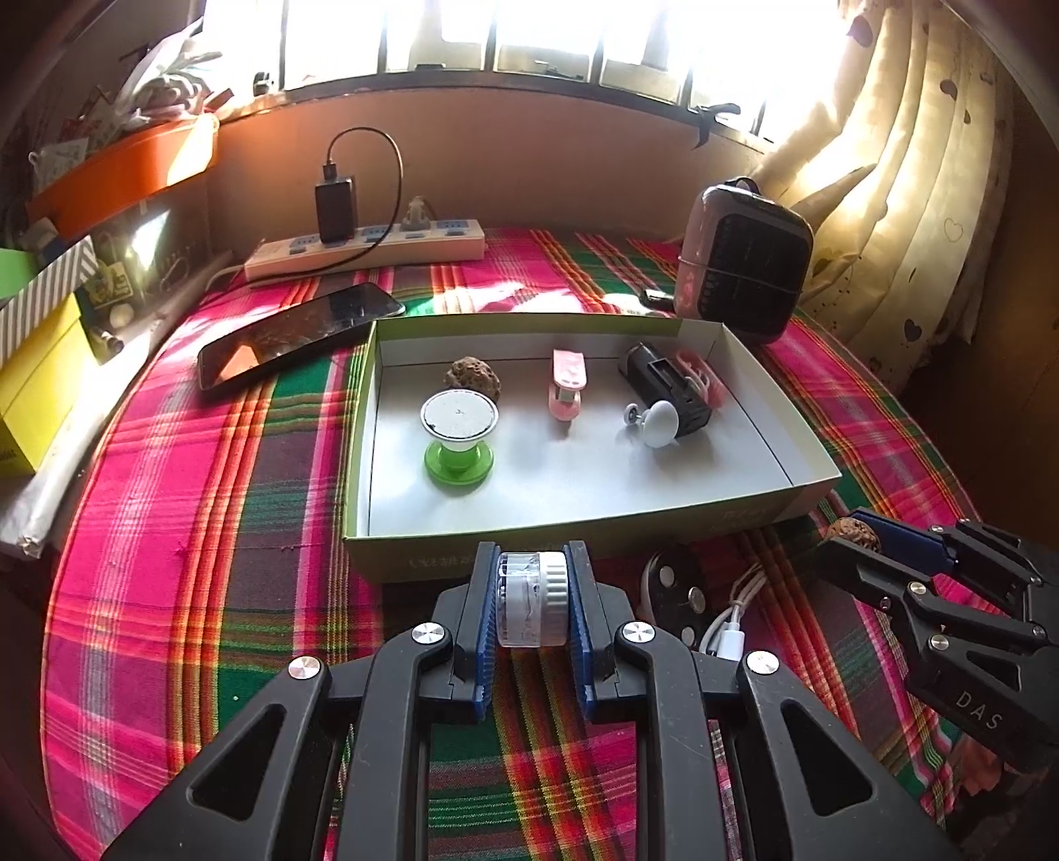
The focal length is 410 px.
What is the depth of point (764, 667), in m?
0.061
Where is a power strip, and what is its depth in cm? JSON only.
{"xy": [450, 240], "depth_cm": 35.8}
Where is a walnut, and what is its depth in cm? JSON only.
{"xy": [468, 371], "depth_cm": 20.2}
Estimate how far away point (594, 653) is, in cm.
7.3
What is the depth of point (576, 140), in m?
0.421
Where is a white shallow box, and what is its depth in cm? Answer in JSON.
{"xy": [586, 479], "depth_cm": 19.8}
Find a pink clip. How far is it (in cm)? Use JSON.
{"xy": [568, 365], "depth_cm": 22.2}
